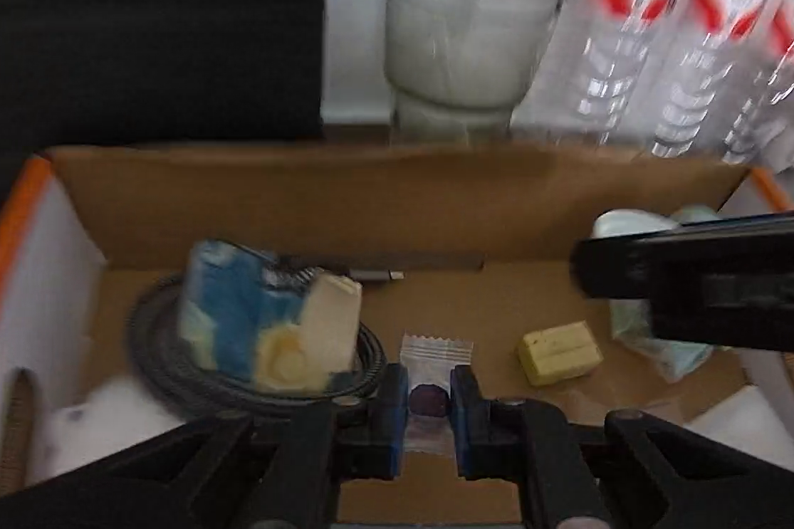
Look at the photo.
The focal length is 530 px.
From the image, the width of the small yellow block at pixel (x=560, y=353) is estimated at 2.2 centimeters.
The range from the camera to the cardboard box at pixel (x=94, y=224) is 18.8 centimeters.
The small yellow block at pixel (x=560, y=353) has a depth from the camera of 20.6 centimeters.
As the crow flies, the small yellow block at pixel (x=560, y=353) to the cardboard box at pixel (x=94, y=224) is 19.8 centimeters.
